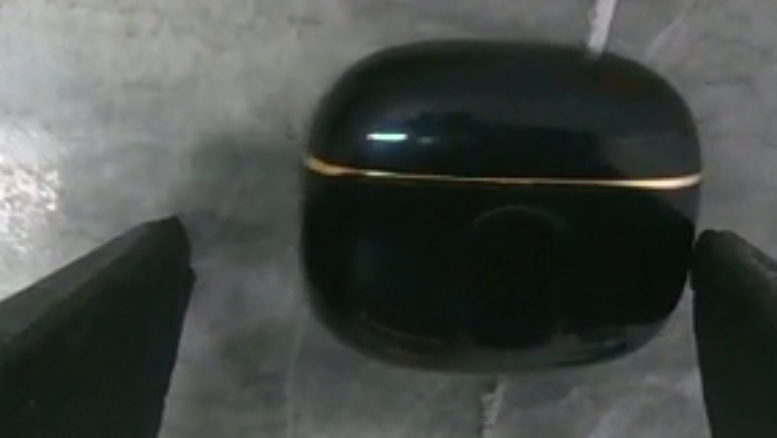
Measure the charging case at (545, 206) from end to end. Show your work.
Physical size ≈ 5.1 cm
Edges: (305, 206), (696, 206)
Apparent size = 696 − 305 = 391 px
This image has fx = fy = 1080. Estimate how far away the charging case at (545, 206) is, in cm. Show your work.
Distance = focal length × physical size ÷ apparent size = 1080 × 5.1 ÷ 391 = 14.1 cm
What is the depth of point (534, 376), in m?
0.17
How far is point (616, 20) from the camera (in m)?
0.15
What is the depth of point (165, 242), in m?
0.14
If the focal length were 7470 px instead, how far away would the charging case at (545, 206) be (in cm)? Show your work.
Distance = focal length × physical size ÷ apparent size = 7470 × 5.1 ÷ 391 = 97.4 cm
